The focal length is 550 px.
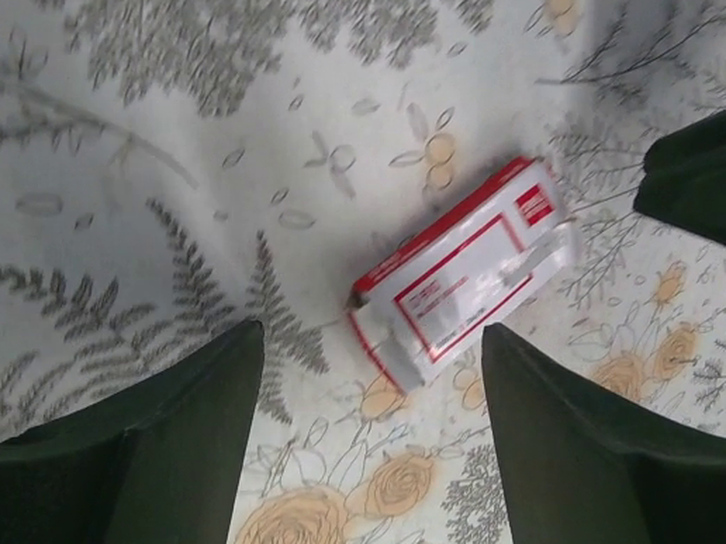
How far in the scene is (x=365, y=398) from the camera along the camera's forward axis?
0.18 metres

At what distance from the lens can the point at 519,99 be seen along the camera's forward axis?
0.551 feet

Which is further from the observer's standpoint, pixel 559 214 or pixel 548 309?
pixel 548 309

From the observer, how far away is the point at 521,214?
6.41 inches

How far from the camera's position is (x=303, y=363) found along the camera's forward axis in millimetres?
164

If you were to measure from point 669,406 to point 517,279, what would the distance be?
5.97 inches

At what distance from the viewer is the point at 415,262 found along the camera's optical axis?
0.509 ft

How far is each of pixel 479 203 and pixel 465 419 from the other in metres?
0.09

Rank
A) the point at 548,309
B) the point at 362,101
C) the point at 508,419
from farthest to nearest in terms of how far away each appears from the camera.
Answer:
the point at 548,309 → the point at 362,101 → the point at 508,419

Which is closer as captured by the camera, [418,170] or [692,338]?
[418,170]

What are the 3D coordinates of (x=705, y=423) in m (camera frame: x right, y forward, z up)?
(0.181, 0.281, -0.080)

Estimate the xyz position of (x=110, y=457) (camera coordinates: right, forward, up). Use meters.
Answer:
(-0.031, 0.069, -0.023)

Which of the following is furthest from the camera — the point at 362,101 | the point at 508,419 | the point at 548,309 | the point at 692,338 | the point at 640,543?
the point at 692,338

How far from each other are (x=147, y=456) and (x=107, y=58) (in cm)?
8.7

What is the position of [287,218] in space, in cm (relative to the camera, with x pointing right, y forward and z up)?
(-2.0, 14.8, 1.4)

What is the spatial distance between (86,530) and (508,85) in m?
0.15

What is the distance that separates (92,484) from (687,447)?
72 mm

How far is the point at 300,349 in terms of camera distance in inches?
6.37

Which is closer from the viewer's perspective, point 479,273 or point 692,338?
point 479,273

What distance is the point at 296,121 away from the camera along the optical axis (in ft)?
0.46

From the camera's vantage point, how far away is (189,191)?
0.14 m

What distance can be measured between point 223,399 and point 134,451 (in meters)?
0.04

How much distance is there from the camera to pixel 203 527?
10.3 centimetres
